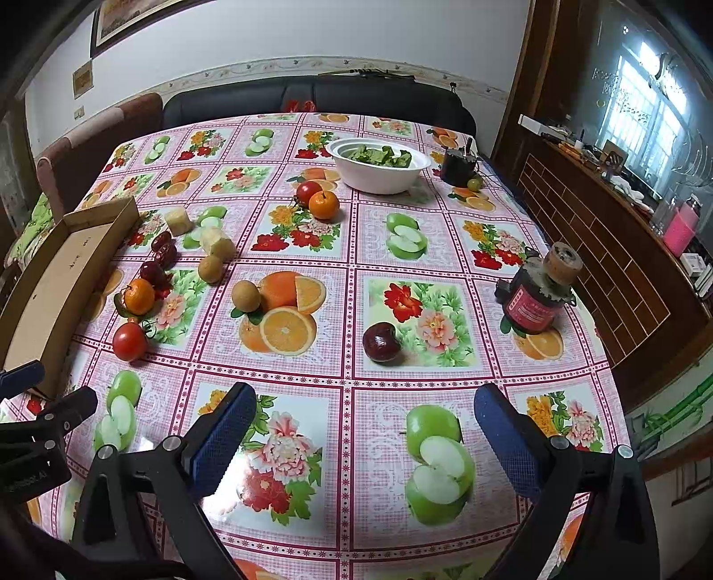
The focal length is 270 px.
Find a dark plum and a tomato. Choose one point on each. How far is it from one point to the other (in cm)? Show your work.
Dark plum: at (381, 341), depth ~ 19.5 cm
Tomato: at (129, 341), depth ~ 15.9 cm
Difference in the image plane ~ 20.1 cm
Depth difference = 19.5 - 15.9 = 3.6 cm
Total distance = sqrt(difference in the image plane**2 + depth difference**2) = sqrt(20.1**2 + 3.6**2) = 20.4 cm
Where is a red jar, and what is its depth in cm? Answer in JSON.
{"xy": [537, 297], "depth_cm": 20.6}
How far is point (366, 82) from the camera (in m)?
1.119
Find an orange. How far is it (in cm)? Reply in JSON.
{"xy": [323, 204], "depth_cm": 29.4}
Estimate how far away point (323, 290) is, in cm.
24.6
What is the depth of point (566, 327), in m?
0.238
